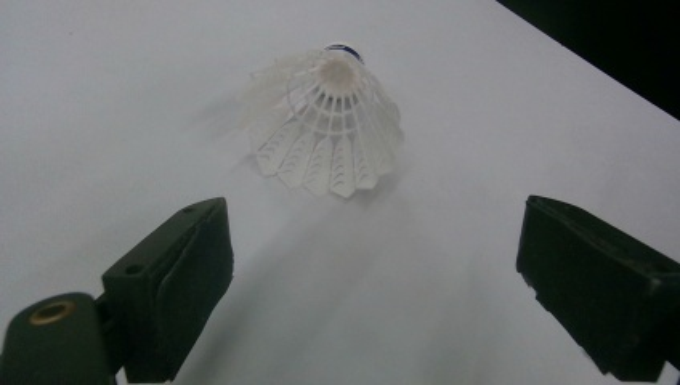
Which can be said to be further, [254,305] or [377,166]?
[377,166]

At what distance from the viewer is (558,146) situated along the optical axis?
21.3 cm

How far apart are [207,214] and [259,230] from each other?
5.4cm

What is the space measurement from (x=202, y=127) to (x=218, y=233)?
82 millimetres

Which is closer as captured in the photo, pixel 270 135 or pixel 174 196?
pixel 174 196

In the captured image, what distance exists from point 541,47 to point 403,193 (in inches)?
7.88

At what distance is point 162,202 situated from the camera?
132 mm

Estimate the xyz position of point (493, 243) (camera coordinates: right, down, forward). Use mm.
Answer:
(72, 24, 164)

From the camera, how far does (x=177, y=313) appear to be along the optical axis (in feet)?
0.224

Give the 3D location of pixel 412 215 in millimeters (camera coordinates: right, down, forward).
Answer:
(33, 11, 160)

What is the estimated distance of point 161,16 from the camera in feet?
0.589

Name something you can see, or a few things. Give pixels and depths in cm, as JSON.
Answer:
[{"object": "shuttlecock", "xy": [327, 121], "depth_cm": 17.4}]

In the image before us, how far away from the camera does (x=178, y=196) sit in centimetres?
13.5

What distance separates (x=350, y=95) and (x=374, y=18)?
8.3 centimetres

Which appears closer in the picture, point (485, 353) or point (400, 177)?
point (485, 353)

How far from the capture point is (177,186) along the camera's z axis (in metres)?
0.137

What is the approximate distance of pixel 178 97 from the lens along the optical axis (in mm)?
158

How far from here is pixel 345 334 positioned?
12.7 centimetres
